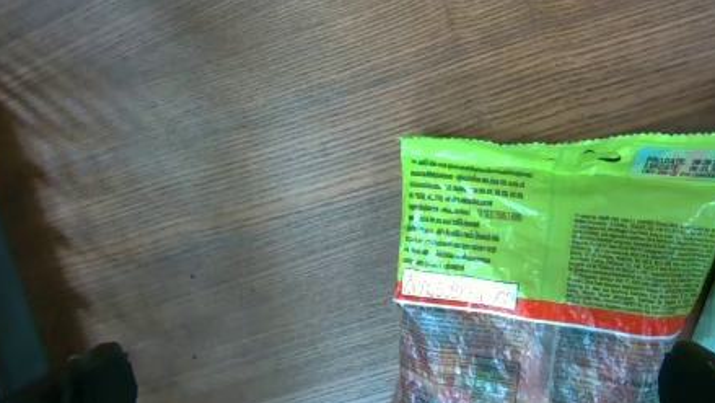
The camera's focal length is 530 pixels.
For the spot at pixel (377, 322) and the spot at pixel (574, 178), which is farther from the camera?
The spot at pixel (377, 322).

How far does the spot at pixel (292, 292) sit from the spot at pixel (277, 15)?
0.138 m.

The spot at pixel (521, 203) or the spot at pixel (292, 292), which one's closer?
The spot at pixel (521, 203).

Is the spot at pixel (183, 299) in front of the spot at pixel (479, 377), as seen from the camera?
No.

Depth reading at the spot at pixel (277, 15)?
0.256 m.

